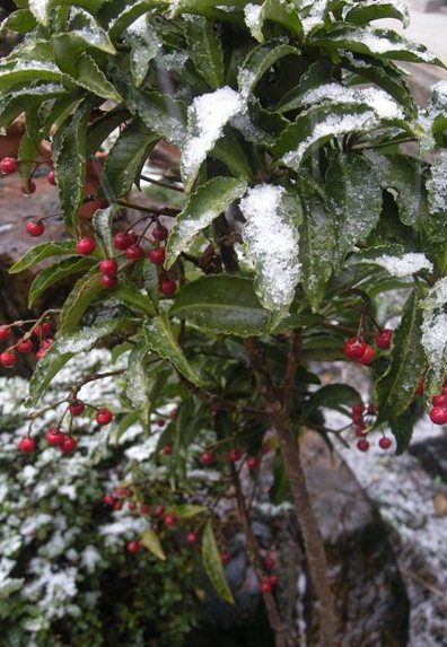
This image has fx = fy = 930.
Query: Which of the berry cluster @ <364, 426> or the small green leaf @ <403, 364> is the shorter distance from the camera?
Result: small green leaf
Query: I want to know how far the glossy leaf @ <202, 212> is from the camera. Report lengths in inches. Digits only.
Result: 14.6
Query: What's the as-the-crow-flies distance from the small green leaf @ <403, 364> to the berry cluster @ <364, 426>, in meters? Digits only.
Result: 0.142
